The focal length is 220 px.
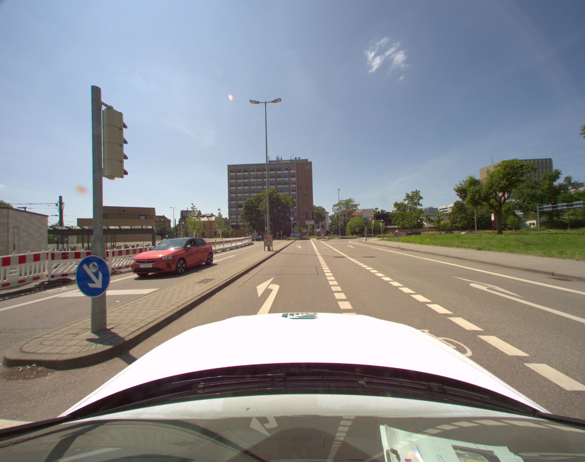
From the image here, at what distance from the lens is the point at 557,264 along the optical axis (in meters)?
8.94

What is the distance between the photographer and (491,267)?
30.6ft

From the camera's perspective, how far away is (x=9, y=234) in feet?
29.5

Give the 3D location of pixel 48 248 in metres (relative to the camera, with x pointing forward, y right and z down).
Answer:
(12.08, -13.67, 1.03)

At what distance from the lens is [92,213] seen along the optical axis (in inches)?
1515

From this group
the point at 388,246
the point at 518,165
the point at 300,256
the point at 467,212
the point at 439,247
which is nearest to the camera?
the point at 300,256

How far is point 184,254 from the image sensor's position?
8.92 m

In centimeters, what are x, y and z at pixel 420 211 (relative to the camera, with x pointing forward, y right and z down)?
(7058, 4008, -574)

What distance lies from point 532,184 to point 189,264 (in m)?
100

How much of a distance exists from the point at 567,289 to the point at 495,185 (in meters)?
35.0

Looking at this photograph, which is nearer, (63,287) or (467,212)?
(63,287)

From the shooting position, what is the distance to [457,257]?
41.4 feet

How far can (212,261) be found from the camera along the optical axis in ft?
37.2

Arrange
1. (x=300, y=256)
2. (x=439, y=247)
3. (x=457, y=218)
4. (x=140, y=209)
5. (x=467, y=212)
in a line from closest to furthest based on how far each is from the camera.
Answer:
(x=300, y=256) → (x=439, y=247) → (x=140, y=209) → (x=457, y=218) → (x=467, y=212)

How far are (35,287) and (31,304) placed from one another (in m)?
4.05

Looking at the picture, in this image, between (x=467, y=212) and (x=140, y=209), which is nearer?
(x=140, y=209)

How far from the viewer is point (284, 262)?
11925mm

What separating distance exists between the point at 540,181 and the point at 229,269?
4030 inches

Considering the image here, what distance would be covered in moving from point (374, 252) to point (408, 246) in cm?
622

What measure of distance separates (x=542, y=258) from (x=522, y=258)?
73cm

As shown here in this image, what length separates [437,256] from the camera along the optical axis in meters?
13.8

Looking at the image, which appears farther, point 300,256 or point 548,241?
point 548,241

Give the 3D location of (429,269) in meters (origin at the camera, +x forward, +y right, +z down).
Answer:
(9.02, 5.48, 1.61)
